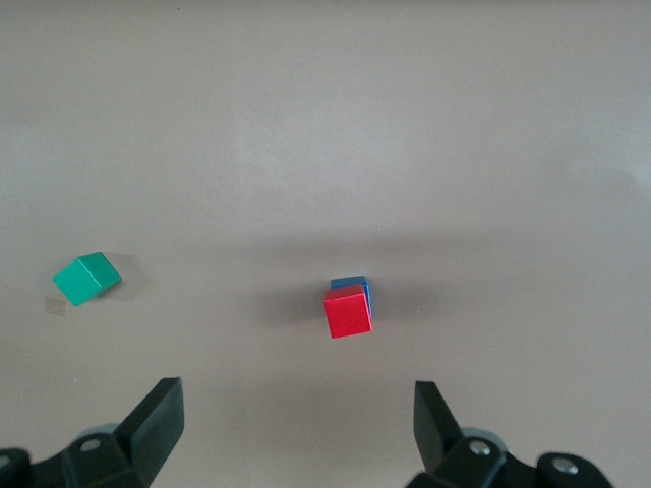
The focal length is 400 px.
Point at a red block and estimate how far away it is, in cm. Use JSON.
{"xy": [348, 313], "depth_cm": 46.1}
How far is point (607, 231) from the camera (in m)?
0.543
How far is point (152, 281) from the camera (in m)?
0.561
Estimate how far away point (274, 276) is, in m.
0.558
